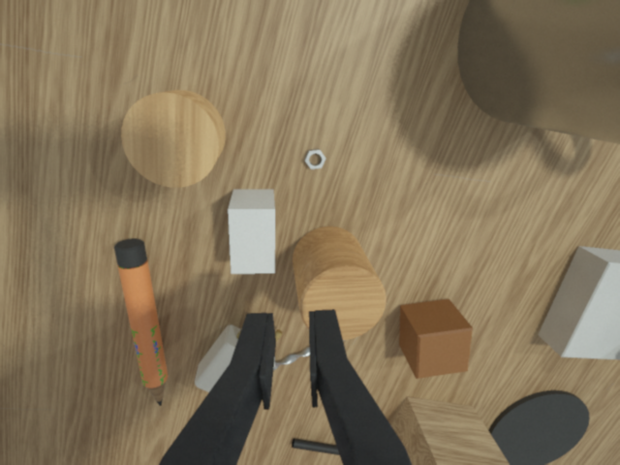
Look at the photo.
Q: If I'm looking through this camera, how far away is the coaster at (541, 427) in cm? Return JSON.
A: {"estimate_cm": 30.5}
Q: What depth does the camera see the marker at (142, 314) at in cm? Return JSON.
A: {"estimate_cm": 21.1}
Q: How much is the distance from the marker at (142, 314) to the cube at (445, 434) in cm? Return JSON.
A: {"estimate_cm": 21.3}
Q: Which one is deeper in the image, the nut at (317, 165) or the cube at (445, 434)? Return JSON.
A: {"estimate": "cube"}
